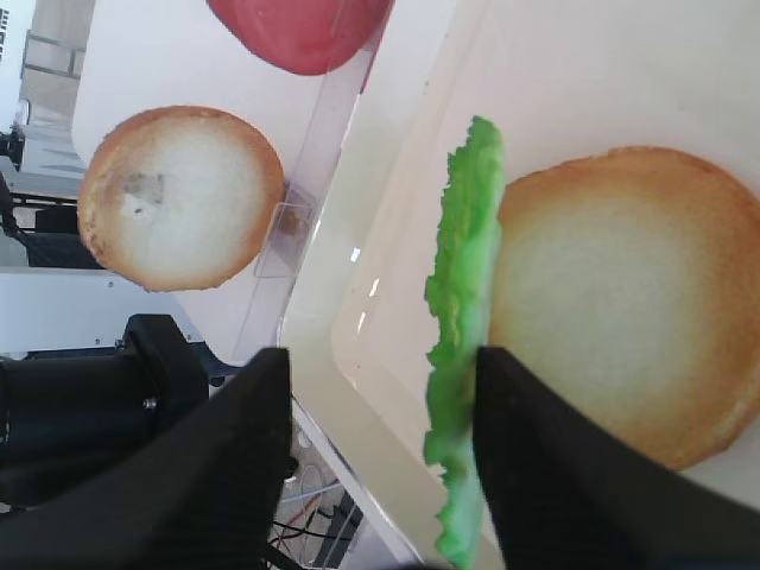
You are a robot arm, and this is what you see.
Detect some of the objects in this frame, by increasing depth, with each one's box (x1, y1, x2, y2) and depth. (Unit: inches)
1. round bread slice: [490, 147, 760, 469]; 6.5 in
2. white tray: [328, 0, 760, 553]; 7.7 in
3. round bread slice: [78, 106, 284, 291]; 10.7 in
4. white tray: [72, 0, 376, 365]; 19.3 in

